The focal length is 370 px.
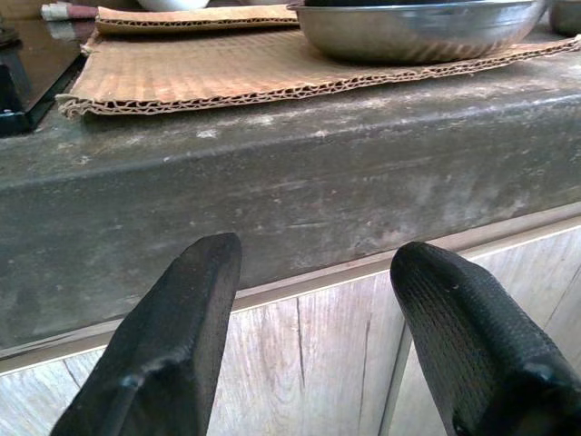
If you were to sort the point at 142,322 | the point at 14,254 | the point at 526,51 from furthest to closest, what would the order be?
the point at 526,51
the point at 14,254
the point at 142,322

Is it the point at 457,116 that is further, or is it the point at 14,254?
the point at 457,116

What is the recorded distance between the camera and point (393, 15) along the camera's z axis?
0.173 meters

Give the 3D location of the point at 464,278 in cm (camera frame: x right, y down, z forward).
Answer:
(3.4, 1.2, 7.2)

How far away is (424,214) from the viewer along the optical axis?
0.631ft

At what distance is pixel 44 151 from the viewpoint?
0.140 metres

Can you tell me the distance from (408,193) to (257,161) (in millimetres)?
80

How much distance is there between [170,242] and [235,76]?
0.096 metres

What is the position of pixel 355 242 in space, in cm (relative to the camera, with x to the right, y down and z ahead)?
(3.3, 1.3, 18.8)

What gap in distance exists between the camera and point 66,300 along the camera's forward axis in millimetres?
154

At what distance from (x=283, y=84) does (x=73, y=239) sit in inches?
4.44

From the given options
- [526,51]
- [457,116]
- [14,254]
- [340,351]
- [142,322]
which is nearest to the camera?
[142,322]

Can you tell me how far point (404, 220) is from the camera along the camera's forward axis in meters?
0.190

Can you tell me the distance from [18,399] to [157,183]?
0.136m

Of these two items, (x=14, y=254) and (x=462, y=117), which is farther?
(x=462, y=117)

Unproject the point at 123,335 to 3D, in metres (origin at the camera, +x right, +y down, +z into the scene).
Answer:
(-0.028, 0.020, 0.062)

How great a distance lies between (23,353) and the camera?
164 mm

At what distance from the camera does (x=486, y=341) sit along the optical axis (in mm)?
61

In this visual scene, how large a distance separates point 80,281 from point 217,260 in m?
0.100

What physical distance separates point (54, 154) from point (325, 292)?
14.3cm

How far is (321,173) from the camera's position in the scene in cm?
15.7

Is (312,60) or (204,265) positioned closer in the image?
(204,265)

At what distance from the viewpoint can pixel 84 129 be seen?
152 mm
